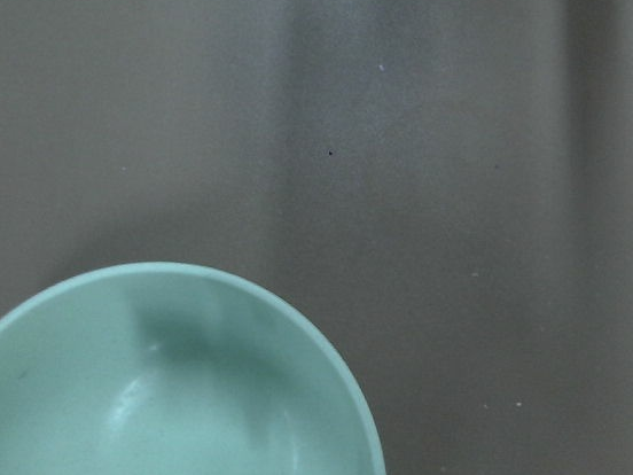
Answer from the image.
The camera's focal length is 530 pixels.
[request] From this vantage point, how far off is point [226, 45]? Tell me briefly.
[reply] Point [226, 45] sits about 227 millimetres away.
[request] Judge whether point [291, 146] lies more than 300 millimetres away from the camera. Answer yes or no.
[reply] No.
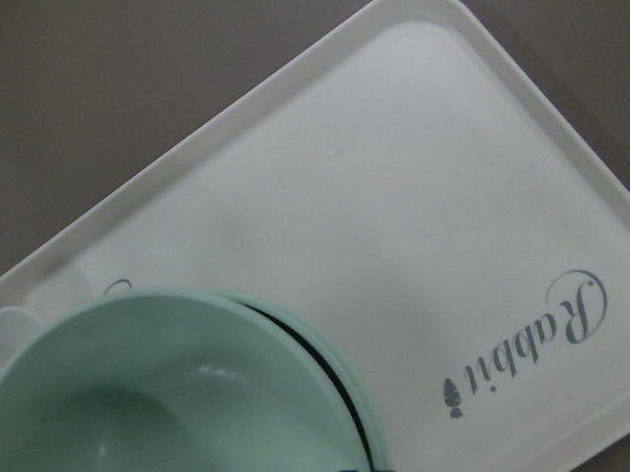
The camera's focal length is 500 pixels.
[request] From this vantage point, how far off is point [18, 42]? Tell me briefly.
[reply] Point [18, 42] sits about 301 millimetres away.
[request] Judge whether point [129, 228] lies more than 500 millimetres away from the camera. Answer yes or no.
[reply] No.
